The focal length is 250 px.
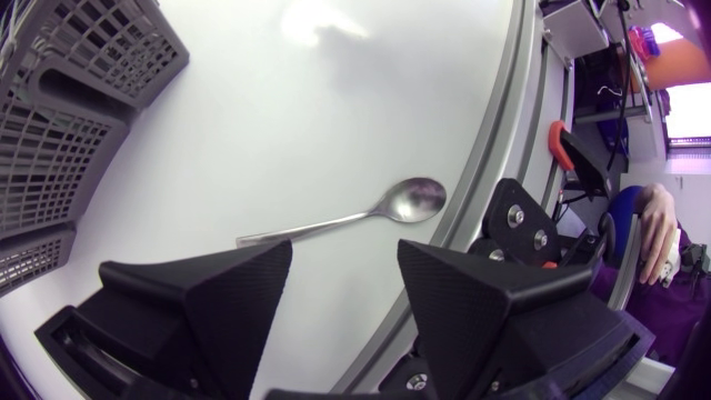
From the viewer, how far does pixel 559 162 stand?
5.80 inches

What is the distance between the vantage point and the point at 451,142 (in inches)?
6.67

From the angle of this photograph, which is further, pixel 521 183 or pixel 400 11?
pixel 400 11

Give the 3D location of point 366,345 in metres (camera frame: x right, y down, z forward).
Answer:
(0.016, 0.121, 0.158)

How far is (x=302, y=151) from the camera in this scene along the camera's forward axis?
0.147m

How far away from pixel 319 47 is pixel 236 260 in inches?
5.45

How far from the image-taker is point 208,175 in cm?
13.5

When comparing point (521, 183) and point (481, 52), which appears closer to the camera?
point (521, 183)

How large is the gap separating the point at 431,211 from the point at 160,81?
0.191 meters

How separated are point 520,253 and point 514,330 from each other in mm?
130

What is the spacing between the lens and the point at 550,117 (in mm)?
148

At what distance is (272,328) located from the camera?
0.472 ft

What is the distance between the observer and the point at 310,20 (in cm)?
14.6

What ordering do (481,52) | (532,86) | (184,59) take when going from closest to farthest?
(184,59) < (532,86) < (481,52)

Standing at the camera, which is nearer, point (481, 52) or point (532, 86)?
point (532, 86)

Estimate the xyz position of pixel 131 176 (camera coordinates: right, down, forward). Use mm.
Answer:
(-141, -3, 122)

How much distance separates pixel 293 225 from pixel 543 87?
220 millimetres

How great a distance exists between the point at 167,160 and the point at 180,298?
0.125m

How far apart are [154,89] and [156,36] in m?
0.043

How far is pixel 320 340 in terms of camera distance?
151 mm

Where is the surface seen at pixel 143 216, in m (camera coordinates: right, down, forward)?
(-0.131, 0.023, 0.125)

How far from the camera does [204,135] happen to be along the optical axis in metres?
0.134

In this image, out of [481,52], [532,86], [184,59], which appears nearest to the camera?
[184,59]
